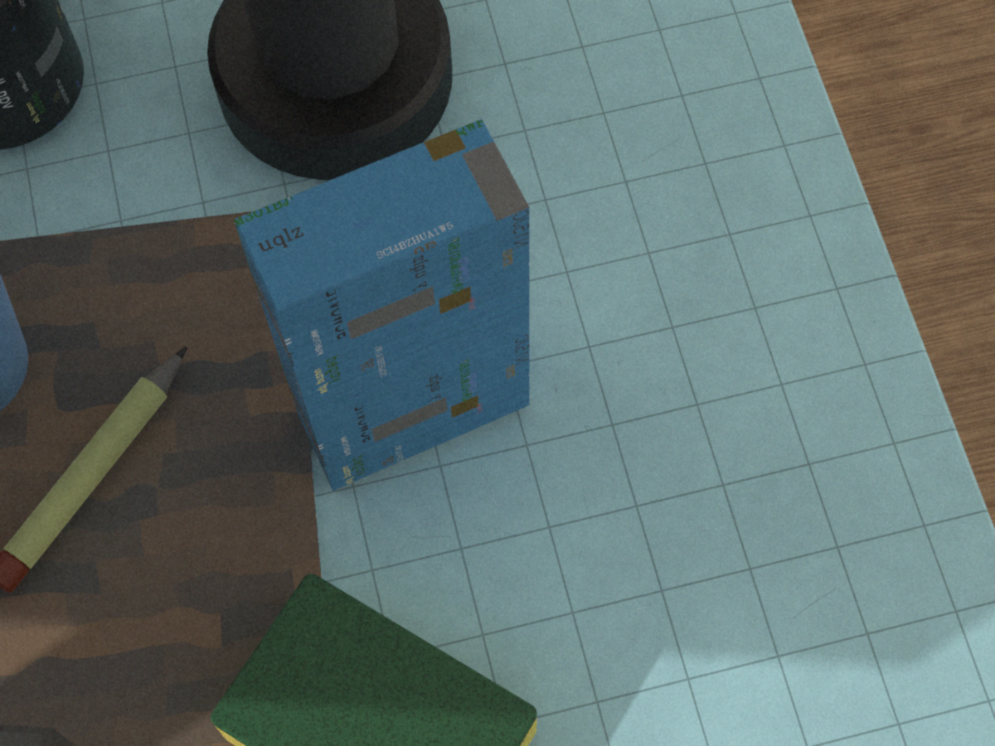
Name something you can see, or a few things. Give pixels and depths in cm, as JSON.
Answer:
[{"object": "marker", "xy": [85, 473], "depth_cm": 69.2}]

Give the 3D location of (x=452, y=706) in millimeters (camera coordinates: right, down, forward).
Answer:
(-17, 125, 631)

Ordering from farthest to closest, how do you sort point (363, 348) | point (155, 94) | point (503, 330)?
1. point (155, 94)
2. point (503, 330)
3. point (363, 348)

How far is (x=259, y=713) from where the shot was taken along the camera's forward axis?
2.072 feet

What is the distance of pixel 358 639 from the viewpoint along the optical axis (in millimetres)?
642

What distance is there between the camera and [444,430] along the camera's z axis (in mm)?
696

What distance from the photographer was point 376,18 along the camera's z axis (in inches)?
27.79

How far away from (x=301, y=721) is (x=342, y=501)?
4.13 inches

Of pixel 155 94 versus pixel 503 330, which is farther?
pixel 155 94

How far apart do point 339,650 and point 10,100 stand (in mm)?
286

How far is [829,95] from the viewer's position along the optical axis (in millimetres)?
1863

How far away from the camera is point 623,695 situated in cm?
66.7

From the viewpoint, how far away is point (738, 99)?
77.5 centimetres

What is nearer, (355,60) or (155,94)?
(355,60)

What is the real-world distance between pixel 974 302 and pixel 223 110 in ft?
3.87

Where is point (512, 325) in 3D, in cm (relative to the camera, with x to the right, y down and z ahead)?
(0.5, -1.8, 63.3)

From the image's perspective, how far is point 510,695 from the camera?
633mm

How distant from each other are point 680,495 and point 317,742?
181 mm
